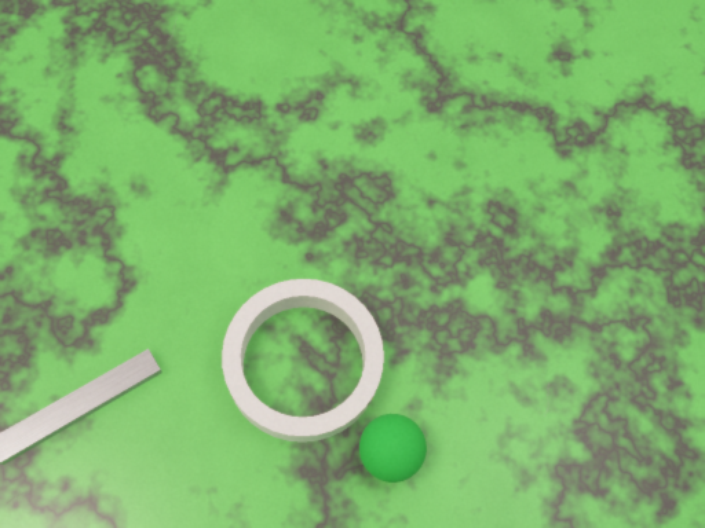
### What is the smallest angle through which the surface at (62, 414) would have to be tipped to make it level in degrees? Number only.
1

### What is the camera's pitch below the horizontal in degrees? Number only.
69

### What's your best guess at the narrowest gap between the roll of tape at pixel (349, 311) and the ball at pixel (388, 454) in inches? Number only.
0.3

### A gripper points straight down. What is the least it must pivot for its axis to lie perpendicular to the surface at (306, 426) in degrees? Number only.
0

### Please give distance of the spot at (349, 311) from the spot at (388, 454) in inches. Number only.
3.7

